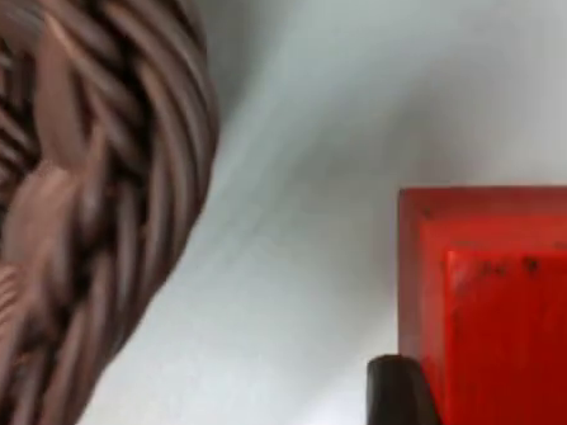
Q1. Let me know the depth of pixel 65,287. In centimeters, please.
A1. I'd say 10.1 centimeters.

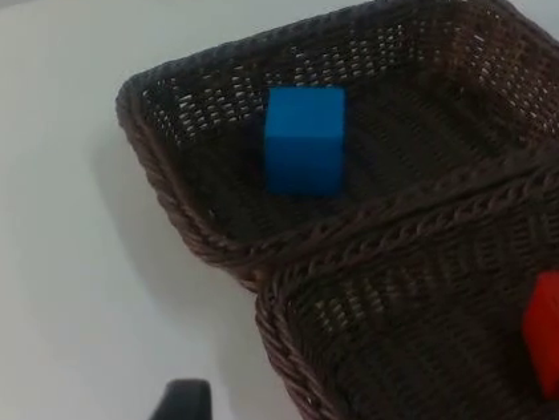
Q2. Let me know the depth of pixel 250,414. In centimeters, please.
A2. I'd say 44.8 centimeters.

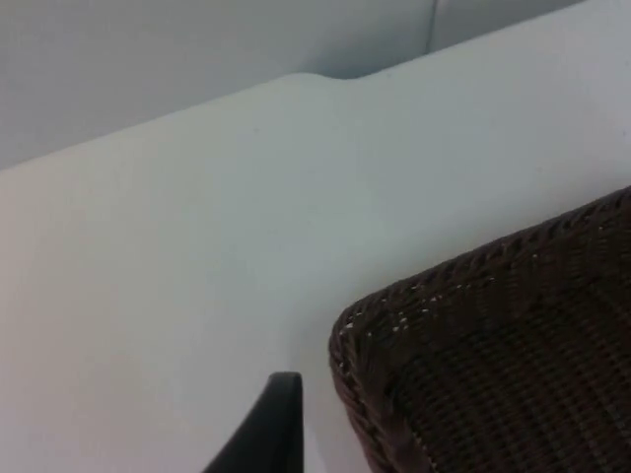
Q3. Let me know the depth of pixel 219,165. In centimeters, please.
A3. I'd say 48.8 centimeters.

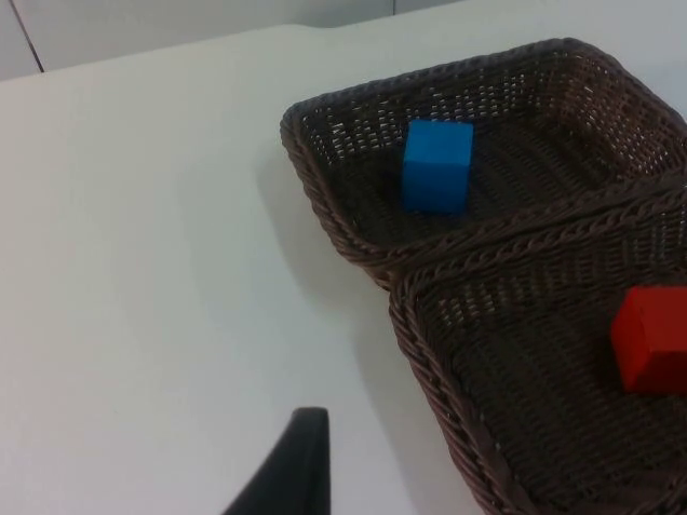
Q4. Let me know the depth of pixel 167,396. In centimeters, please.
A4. I'd say 44.3 centimeters.

